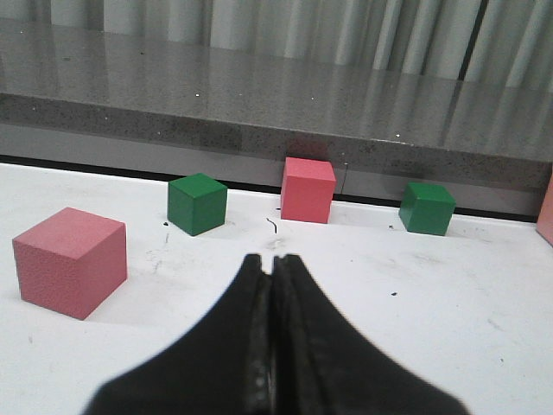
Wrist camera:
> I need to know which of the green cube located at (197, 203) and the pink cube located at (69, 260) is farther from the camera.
the green cube
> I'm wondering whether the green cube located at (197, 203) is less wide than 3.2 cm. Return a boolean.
false
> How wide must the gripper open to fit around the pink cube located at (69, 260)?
9.4 cm
